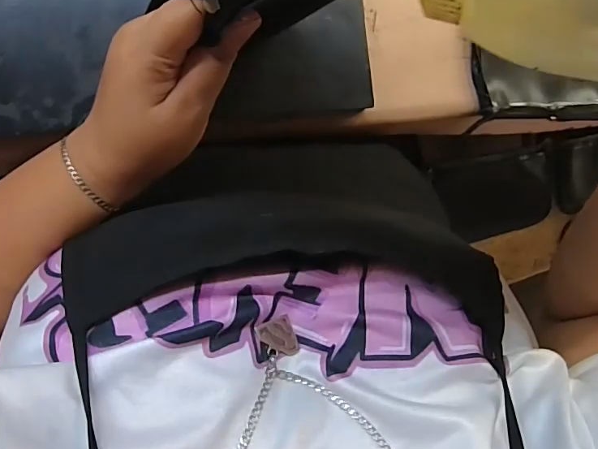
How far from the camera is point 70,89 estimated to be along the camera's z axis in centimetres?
33.7

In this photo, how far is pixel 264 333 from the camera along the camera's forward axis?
0.234 meters

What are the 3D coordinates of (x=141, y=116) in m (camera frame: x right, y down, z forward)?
(-0.078, -0.051, 0.233)

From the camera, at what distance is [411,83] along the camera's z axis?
423mm

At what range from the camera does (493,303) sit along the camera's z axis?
10.29 inches

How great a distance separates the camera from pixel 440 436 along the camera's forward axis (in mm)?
202

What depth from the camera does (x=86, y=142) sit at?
10.15 inches

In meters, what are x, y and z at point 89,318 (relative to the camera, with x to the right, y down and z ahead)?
(-0.096, 0.047, 0.216)

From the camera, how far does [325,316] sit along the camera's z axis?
23.9cm

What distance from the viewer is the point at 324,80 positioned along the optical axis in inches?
15.21

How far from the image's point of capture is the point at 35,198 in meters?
0.262
